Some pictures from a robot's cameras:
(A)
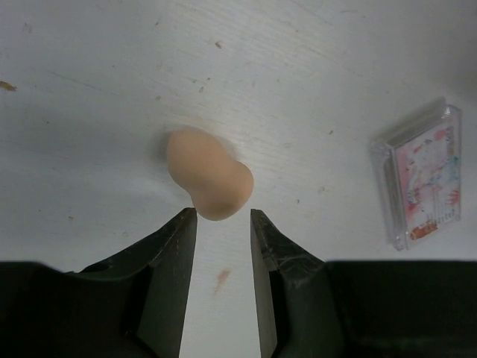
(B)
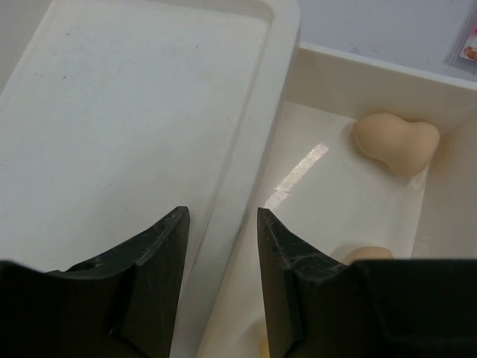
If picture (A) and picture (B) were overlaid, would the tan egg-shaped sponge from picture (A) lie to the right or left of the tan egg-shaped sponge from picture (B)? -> Left
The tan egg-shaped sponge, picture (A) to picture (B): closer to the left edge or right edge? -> Right edge
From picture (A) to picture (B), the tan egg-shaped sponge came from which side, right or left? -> Left
